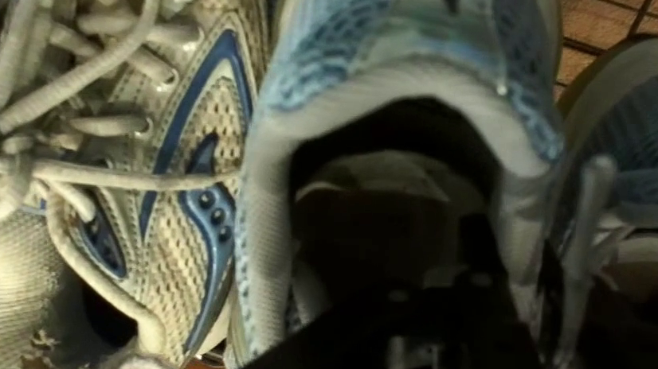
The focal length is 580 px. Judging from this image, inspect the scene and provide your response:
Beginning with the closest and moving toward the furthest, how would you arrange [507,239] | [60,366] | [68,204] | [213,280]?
[507,239], [68,204], [213,280], [60,366]

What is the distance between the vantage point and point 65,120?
187 mm

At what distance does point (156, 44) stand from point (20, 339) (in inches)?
5.19

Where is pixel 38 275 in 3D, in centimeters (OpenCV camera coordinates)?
(-11.4, 3.6, 24.4)

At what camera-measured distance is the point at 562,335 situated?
0.12 meters

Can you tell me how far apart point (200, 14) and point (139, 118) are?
38 millimetres

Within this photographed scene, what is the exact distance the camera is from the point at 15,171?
0.17m

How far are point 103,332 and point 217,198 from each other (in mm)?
94

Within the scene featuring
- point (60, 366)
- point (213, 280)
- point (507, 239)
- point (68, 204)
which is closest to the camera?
point (507, 239)

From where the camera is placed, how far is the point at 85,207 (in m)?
0.18

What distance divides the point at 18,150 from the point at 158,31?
0.05 metres

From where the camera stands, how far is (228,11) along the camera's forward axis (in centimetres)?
18.5

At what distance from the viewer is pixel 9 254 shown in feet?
0.76

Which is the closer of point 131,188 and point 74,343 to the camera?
point 131,188

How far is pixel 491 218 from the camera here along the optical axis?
14.8cm

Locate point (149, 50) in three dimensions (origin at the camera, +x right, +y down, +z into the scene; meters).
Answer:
(-0.055, -0.042, 0.190)

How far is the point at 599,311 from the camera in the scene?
109 millimetres

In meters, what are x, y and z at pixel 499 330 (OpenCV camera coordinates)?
(0.030, 0.025, 0.099)

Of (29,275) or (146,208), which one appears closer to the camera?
(146,208)

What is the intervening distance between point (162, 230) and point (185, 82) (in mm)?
51

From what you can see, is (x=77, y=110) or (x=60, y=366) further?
(x=60, y=366)

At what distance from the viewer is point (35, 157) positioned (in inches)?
6.98

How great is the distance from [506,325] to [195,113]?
129 millimetres
